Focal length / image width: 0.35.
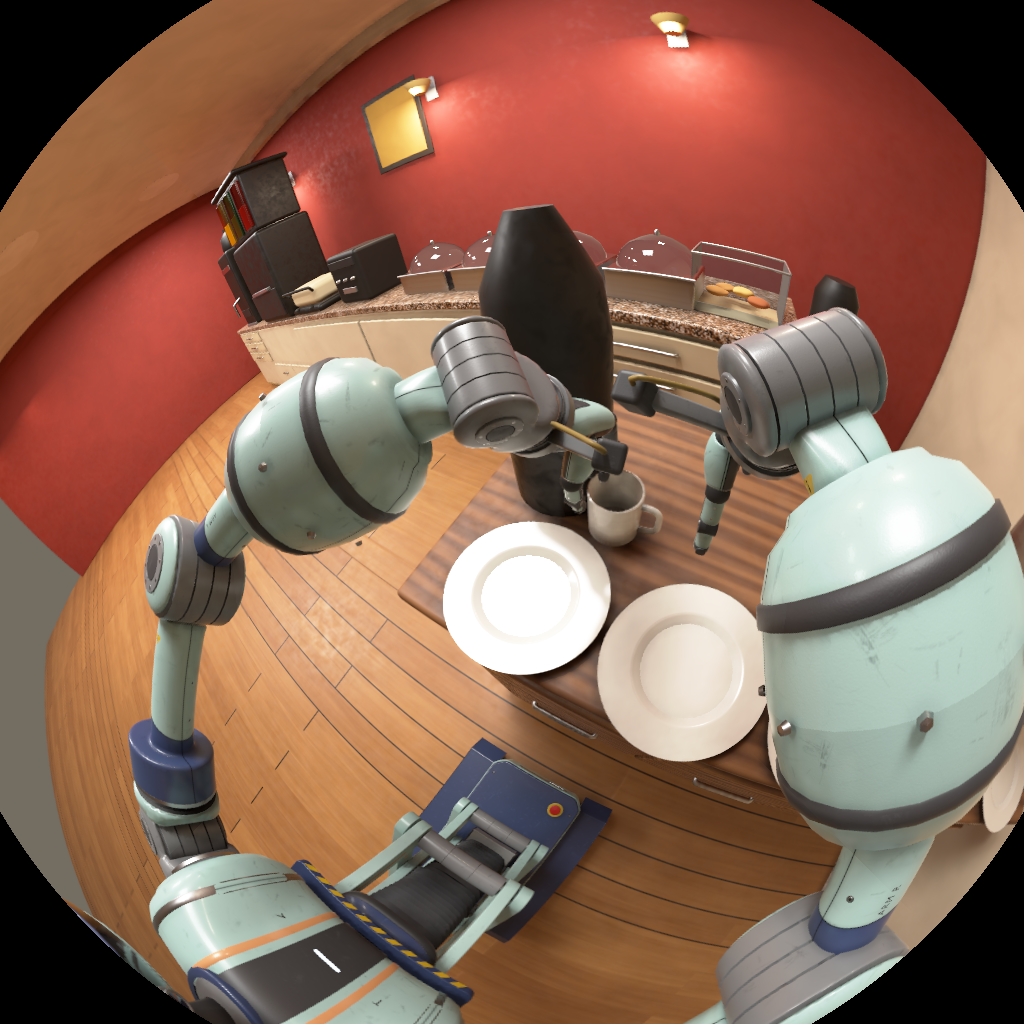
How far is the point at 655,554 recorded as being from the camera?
54.8 cm

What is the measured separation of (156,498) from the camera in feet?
9.617

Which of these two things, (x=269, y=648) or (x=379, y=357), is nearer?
(x=269, y=648)

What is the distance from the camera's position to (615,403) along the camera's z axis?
0.805 m

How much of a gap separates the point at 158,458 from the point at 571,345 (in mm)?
6153

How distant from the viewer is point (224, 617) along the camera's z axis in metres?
0.246

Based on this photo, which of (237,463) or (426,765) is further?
(426,765)

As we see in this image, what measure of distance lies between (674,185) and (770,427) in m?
2.157

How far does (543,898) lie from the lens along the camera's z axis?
25.22 inches

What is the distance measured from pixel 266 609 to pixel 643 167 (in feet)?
10.633

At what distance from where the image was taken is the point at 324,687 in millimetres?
1348

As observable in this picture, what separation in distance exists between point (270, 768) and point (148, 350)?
5.453 meters

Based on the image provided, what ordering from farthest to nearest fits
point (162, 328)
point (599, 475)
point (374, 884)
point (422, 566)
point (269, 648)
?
1. point (162, 328)
2. point (269, 648)
3. point (374, 884)
4. point (422, 566)
5. point (599, 475)

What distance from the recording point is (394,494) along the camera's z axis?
198 mm

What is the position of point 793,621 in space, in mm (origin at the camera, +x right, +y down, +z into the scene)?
(84, 32, 80)

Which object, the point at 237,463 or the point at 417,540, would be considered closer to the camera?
the point at 237,463

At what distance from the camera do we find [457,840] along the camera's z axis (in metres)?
0.720

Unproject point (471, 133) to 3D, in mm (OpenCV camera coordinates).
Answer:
(-263, -2461, 1373)

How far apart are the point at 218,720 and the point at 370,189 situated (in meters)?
4.013

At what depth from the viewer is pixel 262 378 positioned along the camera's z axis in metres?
4.227

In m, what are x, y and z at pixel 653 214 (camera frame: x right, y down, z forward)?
(0.788, -1.658, 1.395)

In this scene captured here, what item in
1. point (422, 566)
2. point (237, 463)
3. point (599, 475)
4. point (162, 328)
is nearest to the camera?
point (237, 463)

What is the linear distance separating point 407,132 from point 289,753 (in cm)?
387.7
